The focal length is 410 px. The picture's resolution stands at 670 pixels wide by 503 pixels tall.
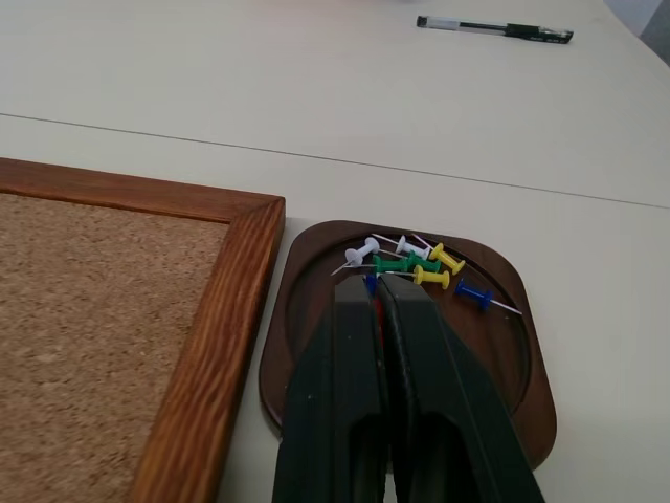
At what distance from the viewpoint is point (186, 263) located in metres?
0.15

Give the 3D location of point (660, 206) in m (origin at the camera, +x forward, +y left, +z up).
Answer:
(0.227, -0.184, 0.025)

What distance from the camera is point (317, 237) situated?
164mm

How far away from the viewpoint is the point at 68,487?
0.322ft

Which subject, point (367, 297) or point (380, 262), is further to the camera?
point (380, 262)

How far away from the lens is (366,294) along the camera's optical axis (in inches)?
3.15

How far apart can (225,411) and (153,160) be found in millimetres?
142

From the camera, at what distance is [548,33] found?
381mm

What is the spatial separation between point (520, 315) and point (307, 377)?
11.8 cm

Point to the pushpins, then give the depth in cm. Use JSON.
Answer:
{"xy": [412, 263], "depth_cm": 16.2}

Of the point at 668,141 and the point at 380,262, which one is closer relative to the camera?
the point at 380,262

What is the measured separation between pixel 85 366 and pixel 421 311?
0.328ft

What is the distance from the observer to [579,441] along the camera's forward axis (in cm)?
13.5

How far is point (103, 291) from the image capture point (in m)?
0.14

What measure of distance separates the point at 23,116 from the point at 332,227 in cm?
18.4

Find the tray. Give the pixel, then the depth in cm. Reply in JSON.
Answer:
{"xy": [530, 418], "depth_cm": 12.8}

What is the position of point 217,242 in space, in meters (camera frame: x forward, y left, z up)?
(0.155, 0.042, 0.003)

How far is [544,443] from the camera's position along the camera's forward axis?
0.12 meters

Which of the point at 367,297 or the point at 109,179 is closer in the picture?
the point at 367,297
